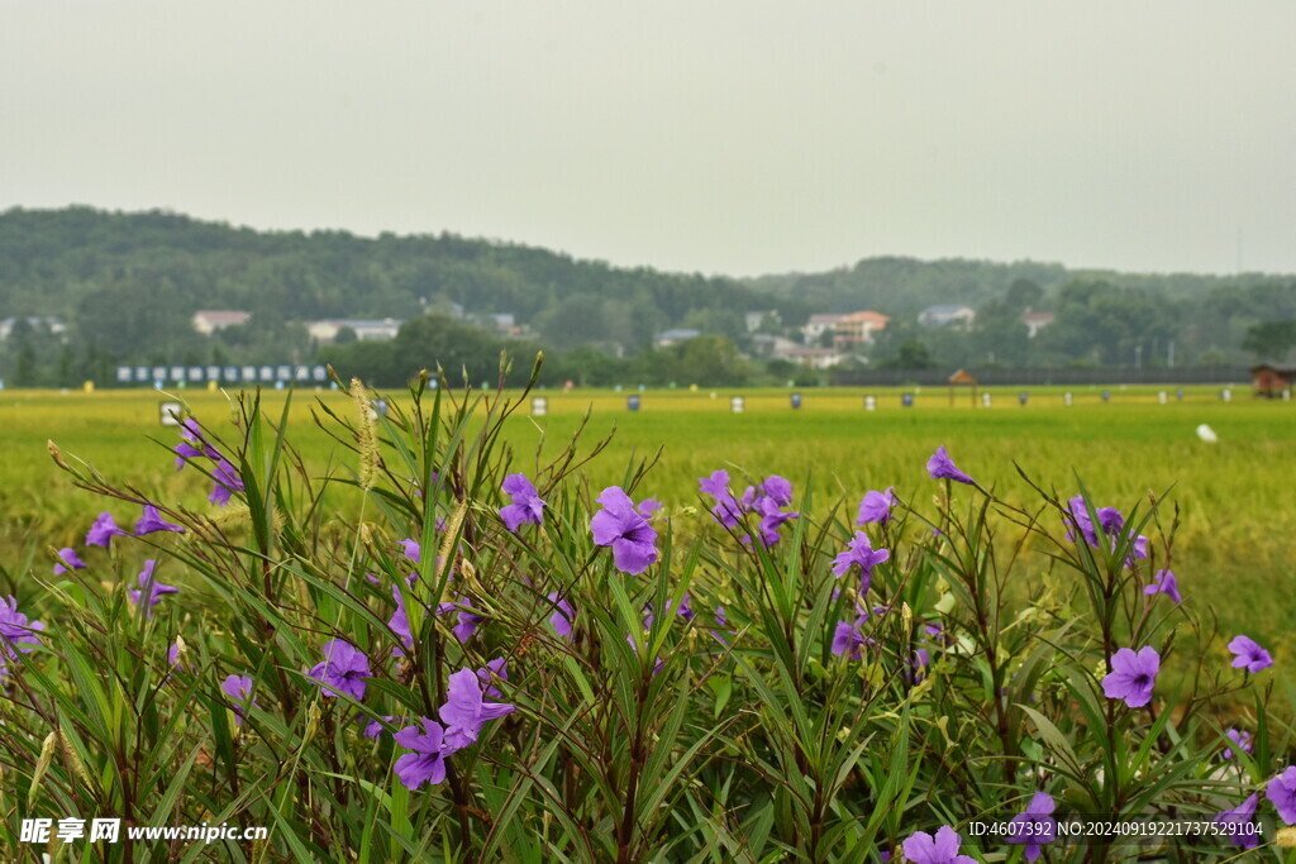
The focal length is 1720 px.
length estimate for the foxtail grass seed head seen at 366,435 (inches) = 2.6
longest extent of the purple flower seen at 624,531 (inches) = 2.1
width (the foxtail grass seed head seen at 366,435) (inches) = 0.5
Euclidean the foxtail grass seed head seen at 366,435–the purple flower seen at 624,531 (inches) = 6.6
